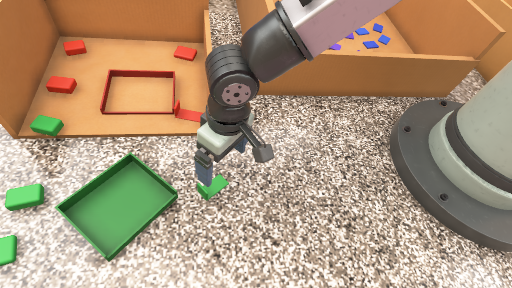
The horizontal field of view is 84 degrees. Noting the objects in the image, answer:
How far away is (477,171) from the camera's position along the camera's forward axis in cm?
68.5

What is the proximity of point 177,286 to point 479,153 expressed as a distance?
0.735 meters

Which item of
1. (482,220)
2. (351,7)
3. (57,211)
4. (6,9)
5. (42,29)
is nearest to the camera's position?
(351,7)

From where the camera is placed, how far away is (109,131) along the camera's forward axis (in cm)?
70.9

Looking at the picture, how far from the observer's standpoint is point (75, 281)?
52.2 centimetres

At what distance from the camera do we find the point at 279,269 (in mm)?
590

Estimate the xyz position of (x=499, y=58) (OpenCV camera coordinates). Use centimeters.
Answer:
(92.9, -32.6, 108.5)

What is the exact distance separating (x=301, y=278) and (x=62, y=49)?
3.007ft

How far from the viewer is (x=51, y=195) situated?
0.607m

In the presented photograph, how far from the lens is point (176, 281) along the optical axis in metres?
0.548

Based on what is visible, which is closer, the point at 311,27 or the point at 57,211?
the point at 311,27

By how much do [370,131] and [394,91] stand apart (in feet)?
0.677

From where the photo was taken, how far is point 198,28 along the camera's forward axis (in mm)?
929

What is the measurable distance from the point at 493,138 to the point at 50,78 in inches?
43.00

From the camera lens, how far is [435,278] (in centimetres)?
63.0

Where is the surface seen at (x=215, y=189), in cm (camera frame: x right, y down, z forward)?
(-9.5, 10.7, 66.9)

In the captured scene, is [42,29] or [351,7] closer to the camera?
[351,7]

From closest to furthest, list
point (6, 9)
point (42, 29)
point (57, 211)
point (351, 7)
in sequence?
point (351, 7)
point (57, 211)
point (6, 9)
point (42, 29)

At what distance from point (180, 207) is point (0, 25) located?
1.807ft

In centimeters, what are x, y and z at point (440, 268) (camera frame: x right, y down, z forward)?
(41.9, 28.3, 64.6)

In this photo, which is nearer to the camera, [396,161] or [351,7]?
[351,7]

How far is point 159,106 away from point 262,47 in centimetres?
52.2

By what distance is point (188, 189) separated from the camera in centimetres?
66.4
